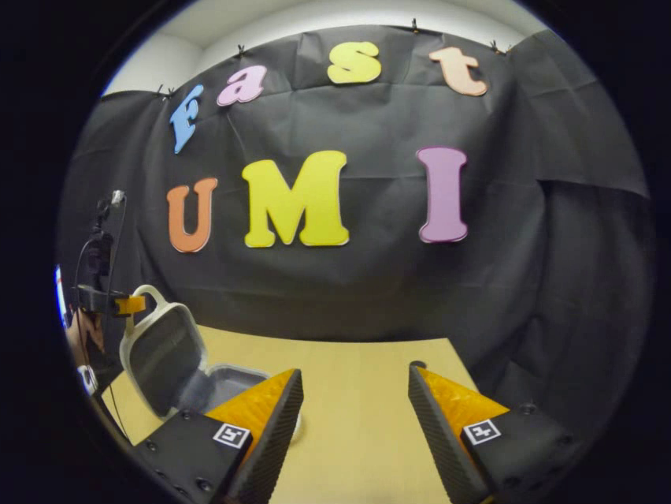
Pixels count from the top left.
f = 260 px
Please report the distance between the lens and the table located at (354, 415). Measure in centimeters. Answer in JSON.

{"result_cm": 49.4}

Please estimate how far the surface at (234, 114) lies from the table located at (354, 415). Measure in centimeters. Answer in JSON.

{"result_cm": 113.5}

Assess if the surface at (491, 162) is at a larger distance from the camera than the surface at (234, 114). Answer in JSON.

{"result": false}

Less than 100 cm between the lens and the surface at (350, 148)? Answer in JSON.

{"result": true}

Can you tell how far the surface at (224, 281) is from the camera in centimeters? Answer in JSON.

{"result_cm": 89.3}

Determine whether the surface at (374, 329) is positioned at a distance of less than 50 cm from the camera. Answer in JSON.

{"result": false}

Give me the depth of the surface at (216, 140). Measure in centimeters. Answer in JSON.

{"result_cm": 82.3}

